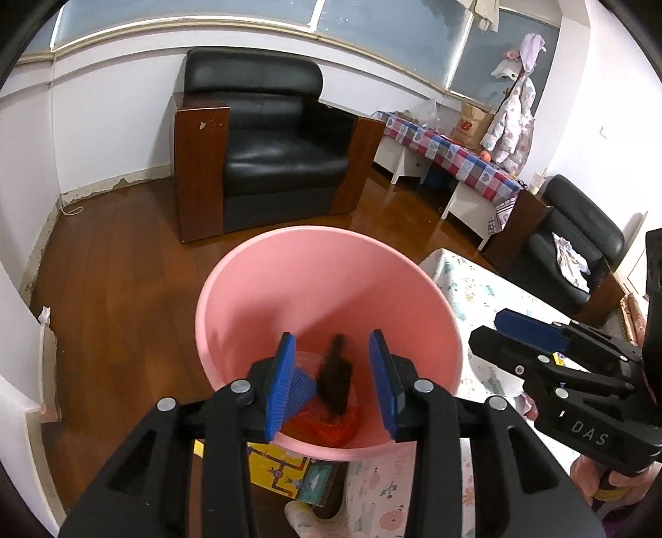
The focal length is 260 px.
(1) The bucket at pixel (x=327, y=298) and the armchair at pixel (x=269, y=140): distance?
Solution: 95.3 centimetres.
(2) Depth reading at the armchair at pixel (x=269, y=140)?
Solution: 100.3 centimetres.
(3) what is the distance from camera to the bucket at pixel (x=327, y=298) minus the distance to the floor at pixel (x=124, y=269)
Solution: -40.9 centimetres.
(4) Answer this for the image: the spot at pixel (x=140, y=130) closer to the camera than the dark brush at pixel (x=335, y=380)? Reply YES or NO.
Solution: NO.
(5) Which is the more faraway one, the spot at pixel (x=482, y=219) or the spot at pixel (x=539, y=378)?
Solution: The spot at pixel (x=482, y=219).
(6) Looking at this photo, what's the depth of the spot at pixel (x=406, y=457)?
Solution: 18.1 centimetres.
